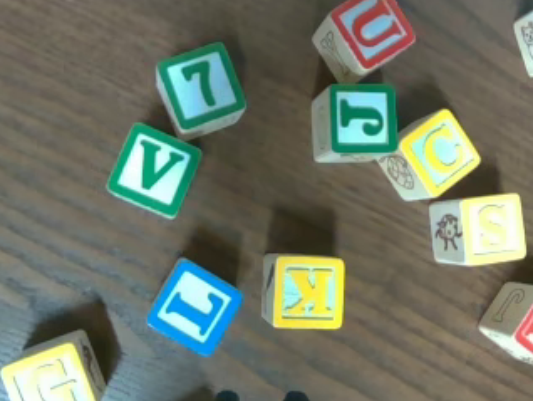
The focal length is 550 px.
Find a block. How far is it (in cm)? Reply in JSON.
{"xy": [364, 34], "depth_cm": 23.4}
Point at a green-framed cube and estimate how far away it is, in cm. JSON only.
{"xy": [201, 93], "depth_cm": 22.3}
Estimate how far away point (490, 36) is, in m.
0.276
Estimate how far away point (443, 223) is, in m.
0.258
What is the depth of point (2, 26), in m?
0.239
